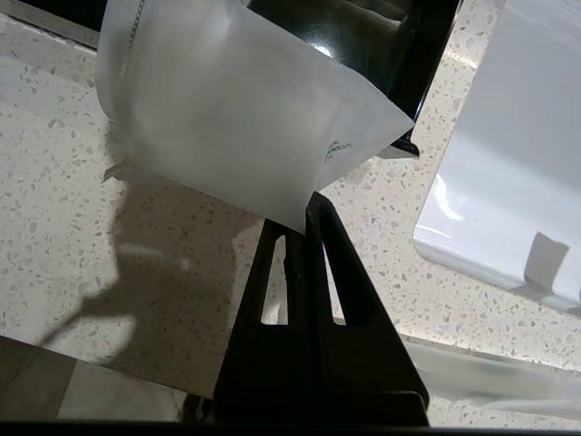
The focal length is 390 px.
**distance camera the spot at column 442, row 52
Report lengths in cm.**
18.8 cm

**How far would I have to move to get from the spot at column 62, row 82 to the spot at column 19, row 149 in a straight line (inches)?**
1.8 in

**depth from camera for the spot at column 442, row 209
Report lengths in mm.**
400 mm

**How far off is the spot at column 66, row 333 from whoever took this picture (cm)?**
22.2 cm

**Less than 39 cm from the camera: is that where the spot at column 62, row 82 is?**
Yes

